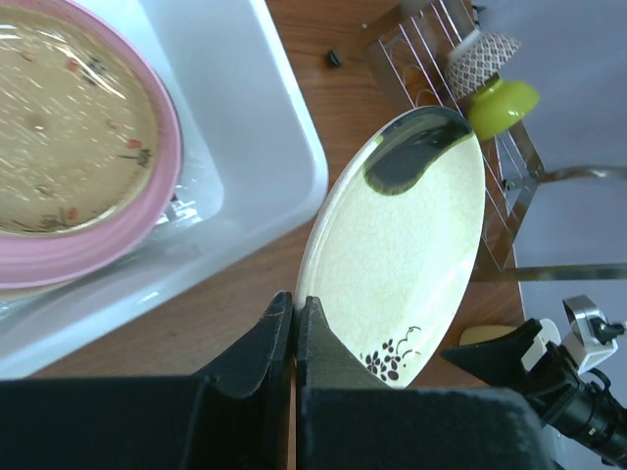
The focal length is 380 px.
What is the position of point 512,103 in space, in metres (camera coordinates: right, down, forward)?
(0.283, -0.198, 0.555)

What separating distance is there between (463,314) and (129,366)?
1.648 feet

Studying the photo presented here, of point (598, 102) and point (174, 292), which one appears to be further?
point (598, 102)

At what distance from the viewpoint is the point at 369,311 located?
19.5 cm

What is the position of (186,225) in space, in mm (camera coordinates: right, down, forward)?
(-128, -12, 365)

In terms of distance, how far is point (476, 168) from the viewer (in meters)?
0.204

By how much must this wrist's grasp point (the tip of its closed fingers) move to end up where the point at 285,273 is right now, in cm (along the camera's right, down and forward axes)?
(-3.2, 1.7, 30.1)

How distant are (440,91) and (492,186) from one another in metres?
0.200

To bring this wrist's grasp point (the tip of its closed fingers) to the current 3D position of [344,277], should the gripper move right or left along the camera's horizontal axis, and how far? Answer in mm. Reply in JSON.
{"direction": "right", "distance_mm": 19}

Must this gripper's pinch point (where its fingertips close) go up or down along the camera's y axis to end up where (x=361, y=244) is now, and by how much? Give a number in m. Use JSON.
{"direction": "up", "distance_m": 0.022}

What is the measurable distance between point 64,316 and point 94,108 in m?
0.153

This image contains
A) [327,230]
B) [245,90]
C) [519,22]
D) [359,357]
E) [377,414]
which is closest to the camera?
[377,414]

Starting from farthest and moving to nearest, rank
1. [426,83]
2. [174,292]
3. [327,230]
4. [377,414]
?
[426,83]
[174,292]
[327,230]
[377,414]

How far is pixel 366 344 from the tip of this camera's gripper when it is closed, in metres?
0.068

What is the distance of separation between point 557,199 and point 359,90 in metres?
0.441

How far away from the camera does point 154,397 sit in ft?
0.104

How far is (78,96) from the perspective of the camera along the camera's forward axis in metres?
0.268

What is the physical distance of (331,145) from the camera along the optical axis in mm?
499

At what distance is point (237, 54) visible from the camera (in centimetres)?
28.8

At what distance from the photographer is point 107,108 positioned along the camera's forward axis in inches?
10.89

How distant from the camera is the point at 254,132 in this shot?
31.3 cm

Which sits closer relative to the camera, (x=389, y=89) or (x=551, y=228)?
(x=389, y=89)

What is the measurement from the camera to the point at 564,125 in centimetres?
66.4

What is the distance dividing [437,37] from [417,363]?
54.8cm

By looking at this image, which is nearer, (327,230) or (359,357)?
(327,230)

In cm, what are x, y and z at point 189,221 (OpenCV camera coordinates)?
(-12.6, -1.6, 36.8)

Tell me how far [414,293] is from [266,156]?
6.55 inches
